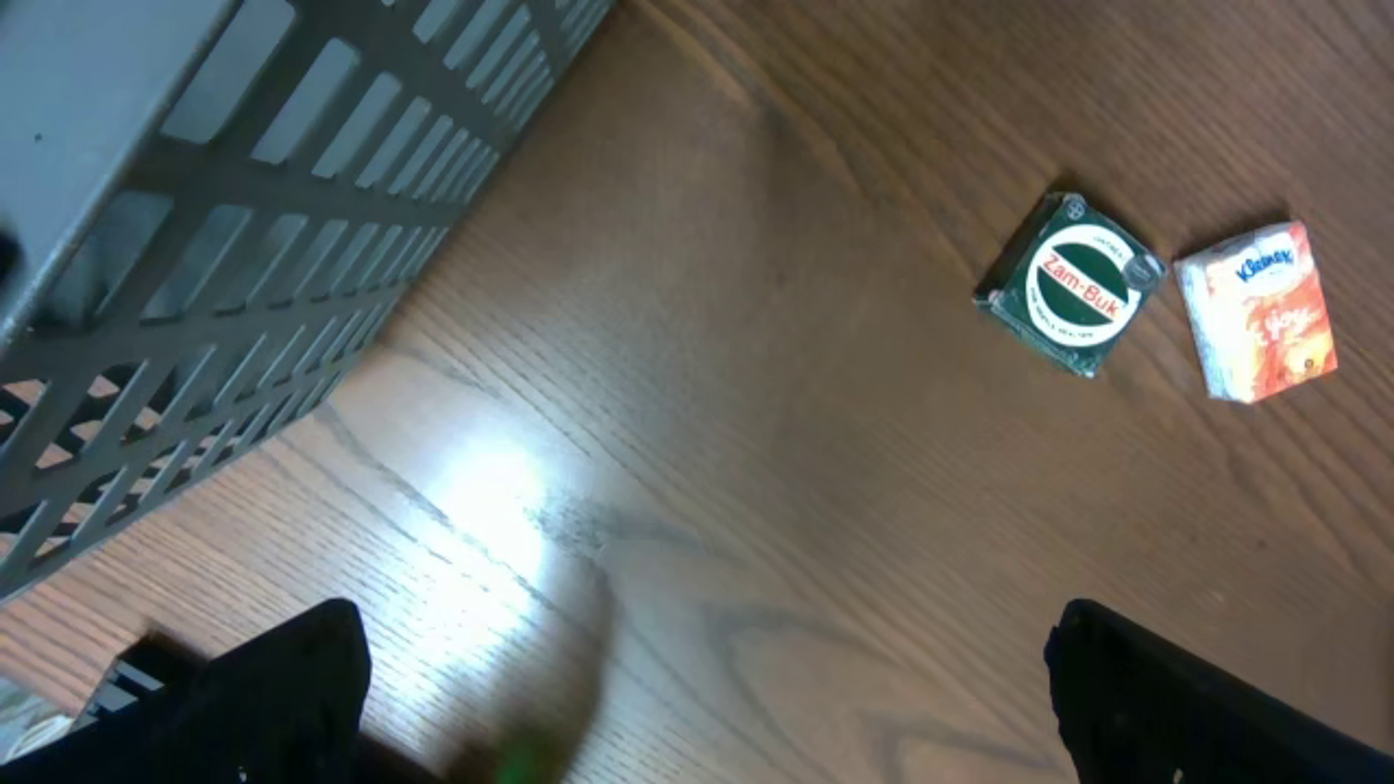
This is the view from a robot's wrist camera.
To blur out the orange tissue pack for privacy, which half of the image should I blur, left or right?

right

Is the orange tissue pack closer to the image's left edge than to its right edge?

no

